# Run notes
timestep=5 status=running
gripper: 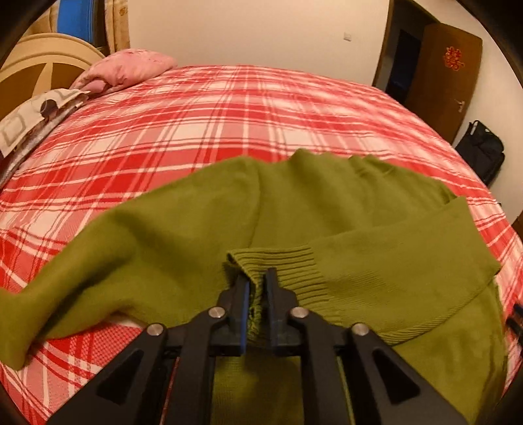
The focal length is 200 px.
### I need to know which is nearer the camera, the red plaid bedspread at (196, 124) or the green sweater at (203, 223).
Going with the green sweater.

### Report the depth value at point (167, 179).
Roughly 19.2 cm.

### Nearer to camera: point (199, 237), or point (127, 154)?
Looks like point (199, 237).

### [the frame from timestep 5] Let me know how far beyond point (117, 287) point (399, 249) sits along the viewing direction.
Looks like 4.7 cm.

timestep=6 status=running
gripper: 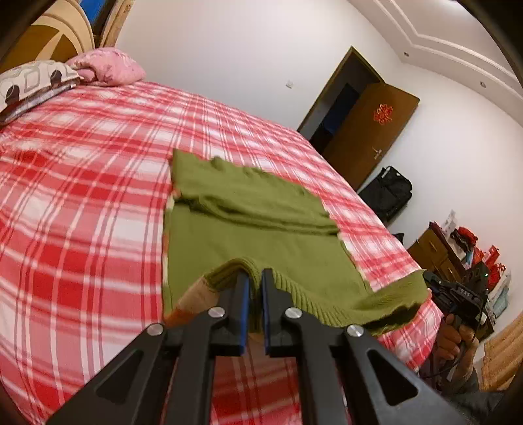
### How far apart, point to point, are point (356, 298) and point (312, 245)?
Estimated: 14.3 cm.

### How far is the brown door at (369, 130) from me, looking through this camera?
224.0 cm from the camera.

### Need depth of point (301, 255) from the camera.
Approximately 35.1 cm.

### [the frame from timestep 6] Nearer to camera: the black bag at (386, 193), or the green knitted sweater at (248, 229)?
It looks like the green knitted sweater is nearer.

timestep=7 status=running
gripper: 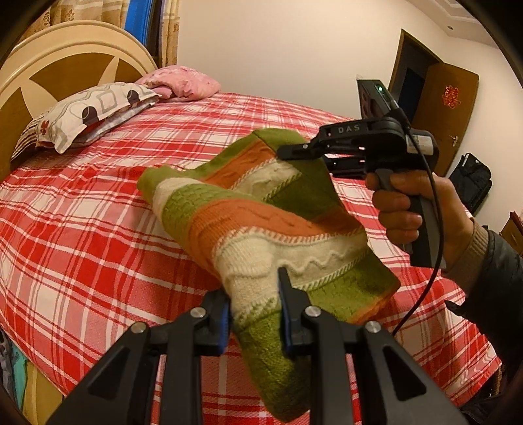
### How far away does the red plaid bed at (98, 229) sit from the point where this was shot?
It's 21.1 cm away.

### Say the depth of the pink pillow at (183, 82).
Roughly 72.3 cm.

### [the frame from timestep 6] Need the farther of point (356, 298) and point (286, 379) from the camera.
Point (356, 298).

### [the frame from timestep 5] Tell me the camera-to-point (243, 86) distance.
Somewhere near 45.7 cm.

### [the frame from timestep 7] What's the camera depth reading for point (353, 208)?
Estimated at 33.7 cm.

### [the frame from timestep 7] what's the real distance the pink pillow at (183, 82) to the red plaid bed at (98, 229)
approx 85.0 cm

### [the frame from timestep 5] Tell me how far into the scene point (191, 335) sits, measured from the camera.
It's about 6.3 cm away.

